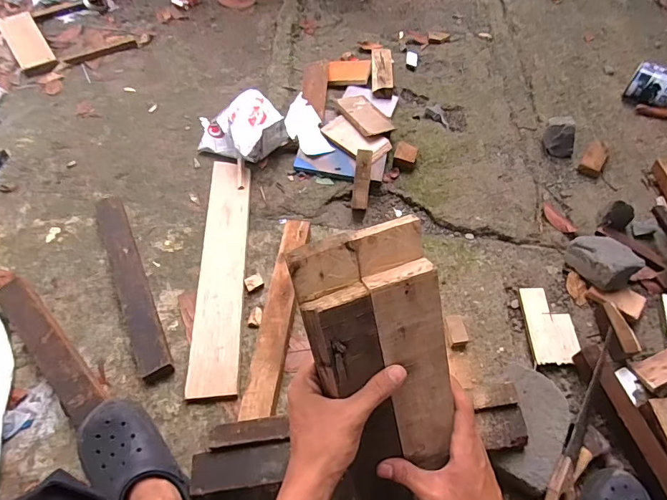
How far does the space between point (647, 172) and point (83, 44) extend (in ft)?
6.070

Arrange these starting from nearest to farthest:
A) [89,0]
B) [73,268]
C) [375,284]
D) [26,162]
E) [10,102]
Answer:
[375,284], [73,268], [26,162], [10,102], [89,0]

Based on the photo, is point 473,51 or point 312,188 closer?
point 312,188

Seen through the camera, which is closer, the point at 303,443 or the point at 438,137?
the point at 303,443

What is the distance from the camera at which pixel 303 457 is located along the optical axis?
366 millimetres

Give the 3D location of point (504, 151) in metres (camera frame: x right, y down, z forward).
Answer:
(0.507, -0.292, 1.220)

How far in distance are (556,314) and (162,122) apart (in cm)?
120.6

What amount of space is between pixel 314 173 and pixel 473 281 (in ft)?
1.692

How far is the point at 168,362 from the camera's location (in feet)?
2.863

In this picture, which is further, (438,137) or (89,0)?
(89,0)

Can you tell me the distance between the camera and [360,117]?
1.208m

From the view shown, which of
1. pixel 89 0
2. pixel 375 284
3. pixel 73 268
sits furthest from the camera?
pixel 89 0

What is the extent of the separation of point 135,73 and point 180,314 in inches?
37.08

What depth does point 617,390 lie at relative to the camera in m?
0.768

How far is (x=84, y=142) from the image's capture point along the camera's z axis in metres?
1.283

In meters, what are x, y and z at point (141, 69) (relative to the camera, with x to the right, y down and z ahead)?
(-0.642, -0.610, 1.475)

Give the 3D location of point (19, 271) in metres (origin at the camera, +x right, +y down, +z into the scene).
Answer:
(-0.722, 0.051, 1.032)

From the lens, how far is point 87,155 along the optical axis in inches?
49.34

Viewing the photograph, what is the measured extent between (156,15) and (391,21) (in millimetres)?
893

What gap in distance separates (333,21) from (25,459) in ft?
5.189

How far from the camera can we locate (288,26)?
5.193 feet

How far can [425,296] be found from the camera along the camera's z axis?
36.0 centimetres

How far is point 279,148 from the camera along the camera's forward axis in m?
1.214
